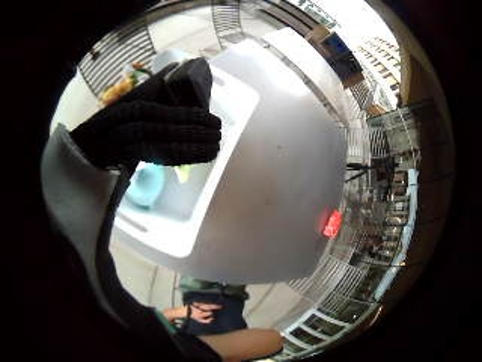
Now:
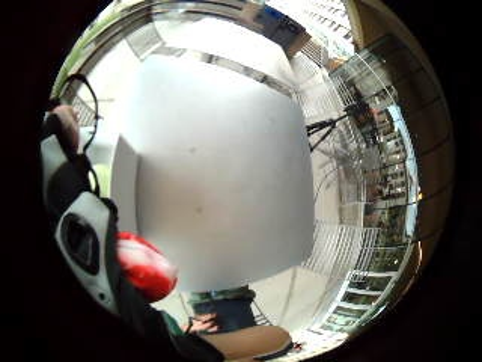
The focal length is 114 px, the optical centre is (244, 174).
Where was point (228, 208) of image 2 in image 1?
[281, 214]
